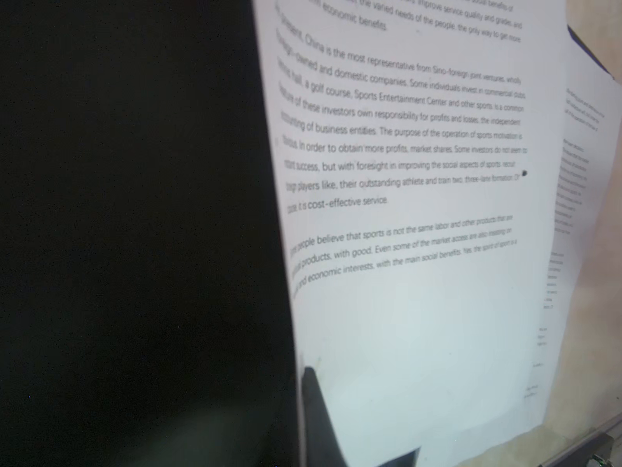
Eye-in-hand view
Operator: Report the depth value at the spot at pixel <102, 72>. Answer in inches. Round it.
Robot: 3 inches
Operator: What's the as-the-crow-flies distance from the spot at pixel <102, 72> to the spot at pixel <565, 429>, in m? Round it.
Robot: 0.51 metres
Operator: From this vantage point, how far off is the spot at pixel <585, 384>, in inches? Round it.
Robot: 13 inches
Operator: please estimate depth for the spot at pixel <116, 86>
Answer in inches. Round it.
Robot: 3 inches
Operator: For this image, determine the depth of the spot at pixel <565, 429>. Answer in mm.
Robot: 322 millimetres
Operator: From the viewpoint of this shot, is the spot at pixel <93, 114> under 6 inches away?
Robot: Yes
